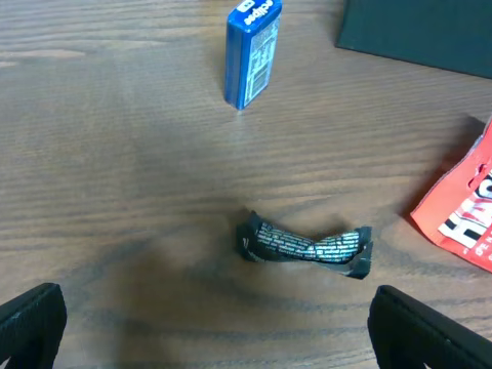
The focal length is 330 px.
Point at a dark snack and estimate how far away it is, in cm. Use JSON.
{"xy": [340, 252], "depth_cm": 18.8}
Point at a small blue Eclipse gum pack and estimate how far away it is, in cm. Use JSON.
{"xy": [254, 18], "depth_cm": 21.0}
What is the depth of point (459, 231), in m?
0.209
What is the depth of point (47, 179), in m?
0.244
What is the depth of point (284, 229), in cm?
22.5
